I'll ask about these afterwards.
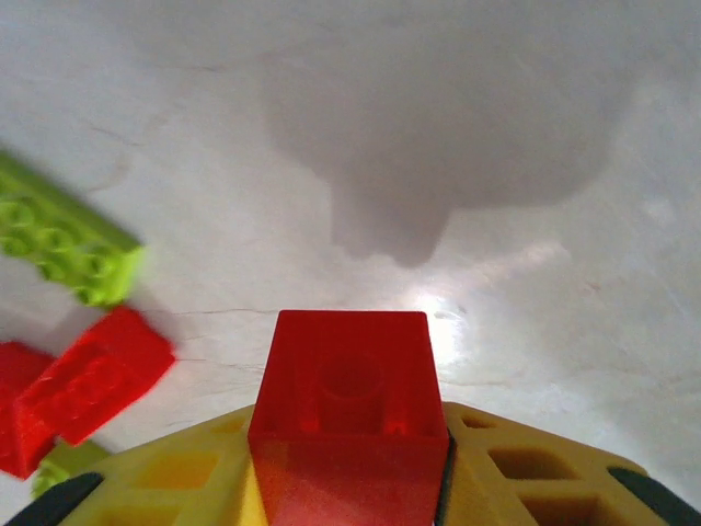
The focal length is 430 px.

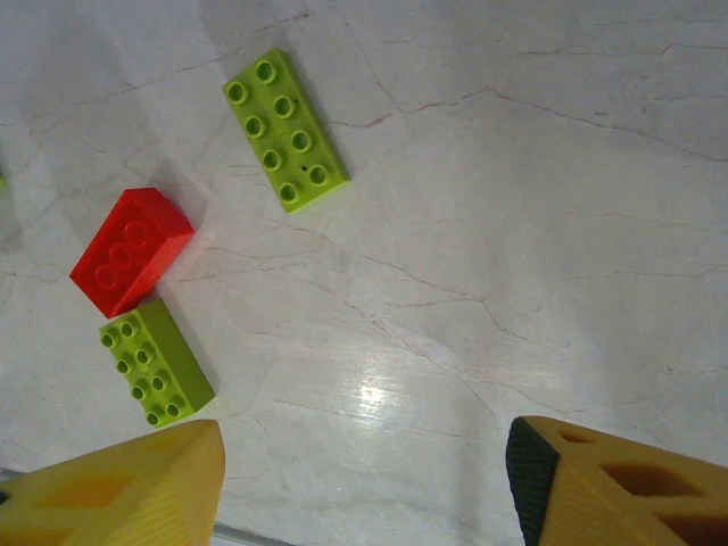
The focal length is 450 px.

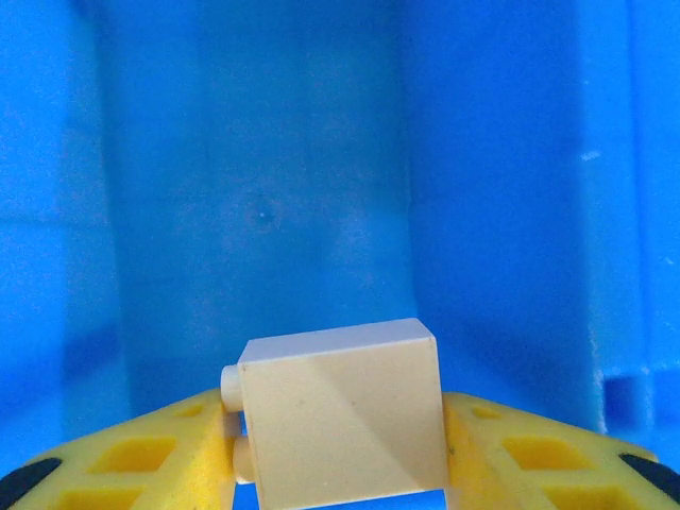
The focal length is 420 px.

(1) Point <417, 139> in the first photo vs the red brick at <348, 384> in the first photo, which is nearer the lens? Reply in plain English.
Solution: It looks like the red brick at <348, 384> in the first photo is nearer.
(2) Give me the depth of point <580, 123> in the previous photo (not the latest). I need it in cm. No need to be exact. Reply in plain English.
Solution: Estimated at 17 centimeters.
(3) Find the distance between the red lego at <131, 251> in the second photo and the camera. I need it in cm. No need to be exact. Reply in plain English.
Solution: Roughly 22 centimeters.
